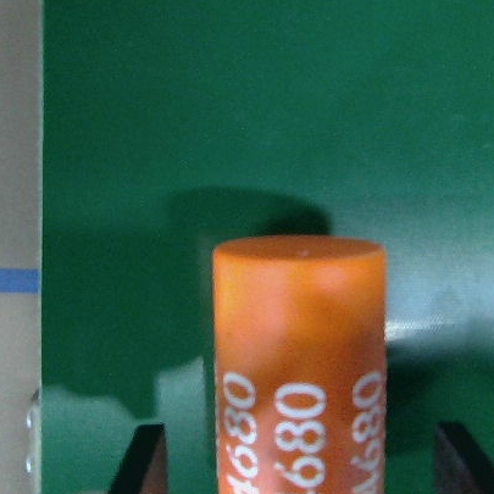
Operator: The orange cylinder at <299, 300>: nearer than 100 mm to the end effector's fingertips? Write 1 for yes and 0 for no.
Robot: 1
